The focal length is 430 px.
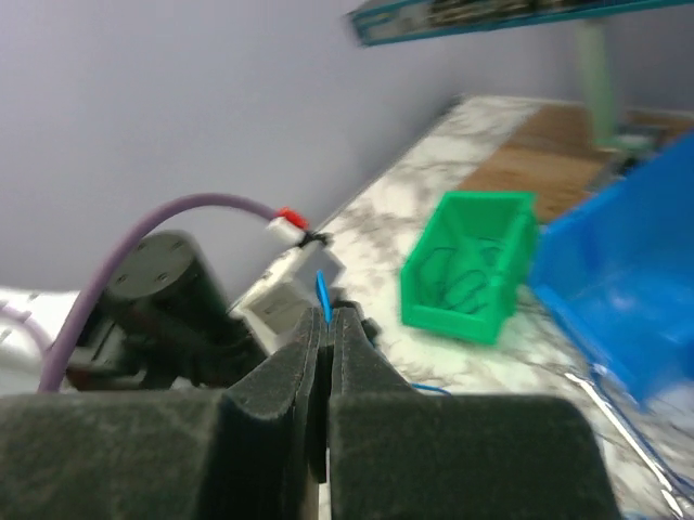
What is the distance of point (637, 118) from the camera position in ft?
1.957

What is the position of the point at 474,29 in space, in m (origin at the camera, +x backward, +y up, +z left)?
(-0.384, 0.212, -0.113)

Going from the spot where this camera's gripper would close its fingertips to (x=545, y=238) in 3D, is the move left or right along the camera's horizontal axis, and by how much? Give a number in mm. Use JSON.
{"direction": "right", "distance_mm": 191}

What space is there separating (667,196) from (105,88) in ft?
2.275

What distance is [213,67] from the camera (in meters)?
0.645

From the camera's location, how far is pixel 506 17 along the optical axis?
0.349 meters

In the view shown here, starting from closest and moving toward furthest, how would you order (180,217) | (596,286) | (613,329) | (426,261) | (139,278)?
(139,278) → (613,329) → (596,286) → (426,261) → (180,217)

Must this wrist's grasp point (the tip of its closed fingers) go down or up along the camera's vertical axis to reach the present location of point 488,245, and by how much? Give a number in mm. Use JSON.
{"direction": "up", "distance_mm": 42}

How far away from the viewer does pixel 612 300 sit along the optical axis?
17.24 inches

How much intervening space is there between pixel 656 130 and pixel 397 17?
0.314 meters

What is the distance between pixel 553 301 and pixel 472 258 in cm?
16.2

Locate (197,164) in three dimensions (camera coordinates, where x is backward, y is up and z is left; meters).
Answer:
(-0.685, 0.159, 0.246)

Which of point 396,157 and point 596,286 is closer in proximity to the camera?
point 596,286

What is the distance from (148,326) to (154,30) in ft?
1.689

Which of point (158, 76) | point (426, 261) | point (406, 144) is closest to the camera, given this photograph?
point (426, 261)

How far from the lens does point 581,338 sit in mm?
389

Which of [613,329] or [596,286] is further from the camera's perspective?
[596,286]

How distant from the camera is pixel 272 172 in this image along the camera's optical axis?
758 mm

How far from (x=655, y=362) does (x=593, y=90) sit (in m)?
0.311

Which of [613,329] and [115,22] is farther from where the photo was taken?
[115,22]

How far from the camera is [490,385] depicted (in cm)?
44.9

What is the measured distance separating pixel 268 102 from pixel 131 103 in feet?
0.685

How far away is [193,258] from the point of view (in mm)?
257

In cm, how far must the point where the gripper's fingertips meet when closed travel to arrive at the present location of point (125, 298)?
15.3

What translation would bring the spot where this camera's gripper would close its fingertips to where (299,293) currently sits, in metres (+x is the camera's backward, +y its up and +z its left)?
(-0.075, 0.003, 0.020)

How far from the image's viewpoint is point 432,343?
514 mm

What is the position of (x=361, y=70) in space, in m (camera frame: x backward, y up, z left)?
(-0.777, 0.351, -0.022)
